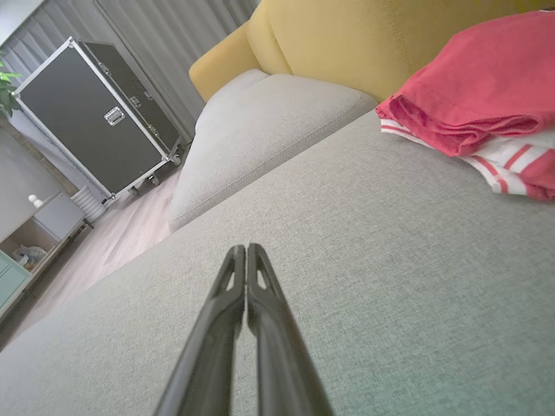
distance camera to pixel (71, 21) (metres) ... 2.826
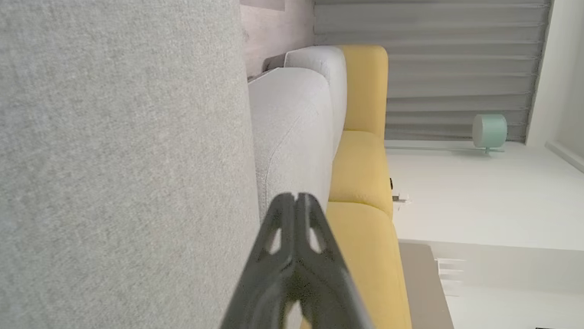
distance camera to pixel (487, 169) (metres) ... 2.897
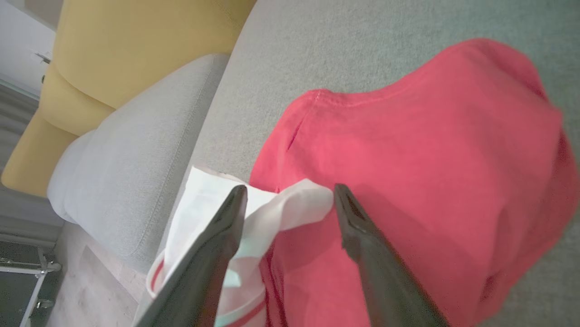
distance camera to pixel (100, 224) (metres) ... 0.523
